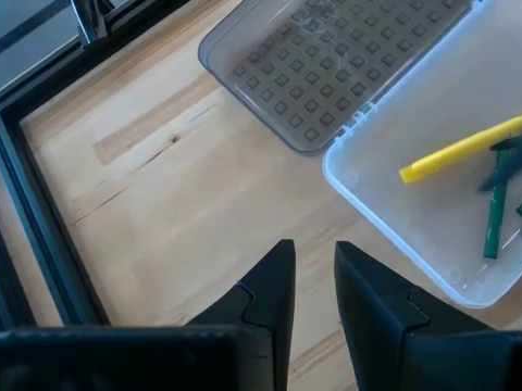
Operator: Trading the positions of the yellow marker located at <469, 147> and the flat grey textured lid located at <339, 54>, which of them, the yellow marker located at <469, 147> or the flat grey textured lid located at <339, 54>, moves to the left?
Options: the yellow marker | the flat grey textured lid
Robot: the yellow marker
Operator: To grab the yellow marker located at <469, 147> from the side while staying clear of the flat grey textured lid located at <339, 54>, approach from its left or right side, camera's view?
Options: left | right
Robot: right
